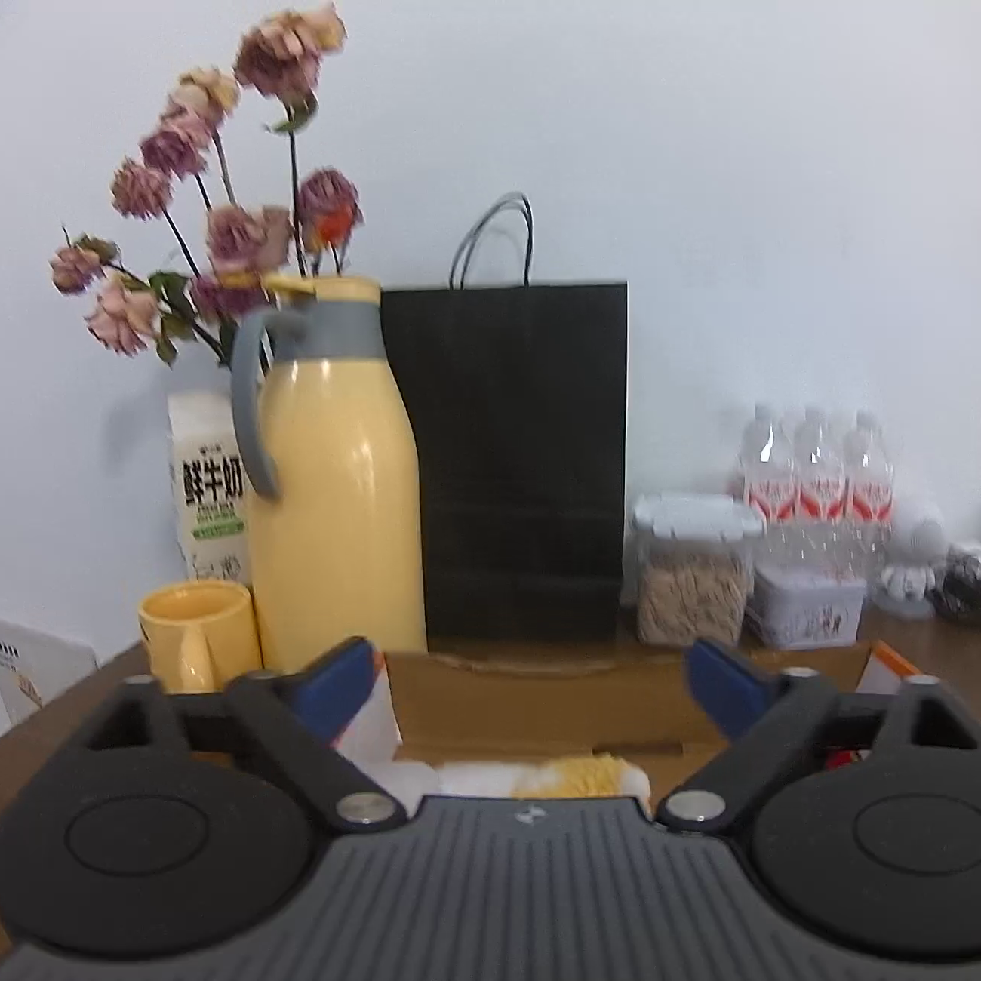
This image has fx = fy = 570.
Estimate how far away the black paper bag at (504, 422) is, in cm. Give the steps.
True span ≈ 32.3 cm
Edge pixels: (504, 287), (504, 638)
Span in pixels = 638 - 287 = 351 px
Depth = focal length × true span / span in pixels = 570 × 32.3 / 351 = 52.5 cm
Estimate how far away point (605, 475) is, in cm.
48.9
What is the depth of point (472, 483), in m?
0.508
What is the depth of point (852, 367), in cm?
56.8
